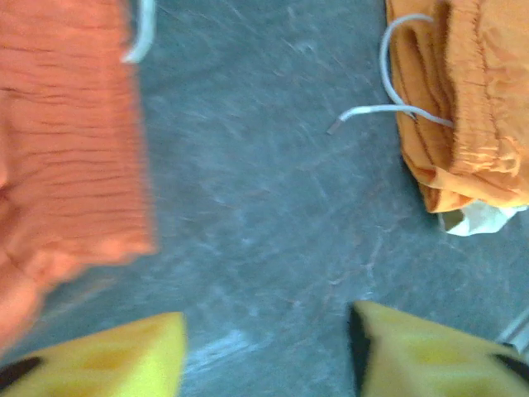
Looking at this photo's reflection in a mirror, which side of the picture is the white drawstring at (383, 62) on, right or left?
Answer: Left.
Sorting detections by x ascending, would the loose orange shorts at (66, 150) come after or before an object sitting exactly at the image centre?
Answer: Before.
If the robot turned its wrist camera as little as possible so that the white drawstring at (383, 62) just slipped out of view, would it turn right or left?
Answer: Left.
